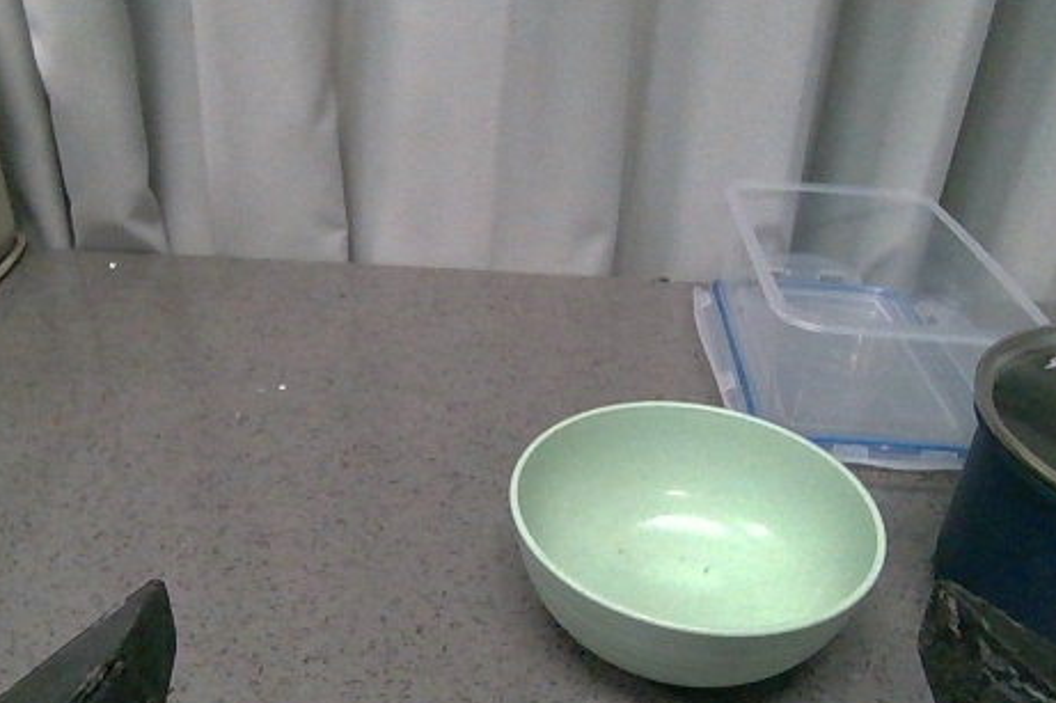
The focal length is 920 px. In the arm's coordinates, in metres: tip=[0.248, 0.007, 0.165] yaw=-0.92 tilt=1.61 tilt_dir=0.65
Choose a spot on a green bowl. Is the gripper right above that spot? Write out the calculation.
Green bowl: pixel (699, 543)
Spot straight below the gripper: below the image
Offset right in the image: about 0.094 m
Offset up in the image: about 0.239 m
Image right, in the arm's axes = (cos(yaw), sin(yaw)) = (cos(-0.92), sin(-0.92)) = (0.606, -0.796)
Image up, in the arm's axes = (-sin(yaw), cos(yaw)) = (0.796, 0.606)
Move = offset right * image right + offset up * image up = 0.094 * (0.606, -0.796) + 0.239 * (0.796, 0.606) = (0.247, 0.070) m
Goal = tip + move = (0.248, 0.007) + (0.247, 0.070) = (0.495, 0.077) m
Distance to move = sqrt(0.247^2 + 0.070^2) = 0.257 m
Lined up (within 0.02 m)? 0.257 >= 0.02, so no
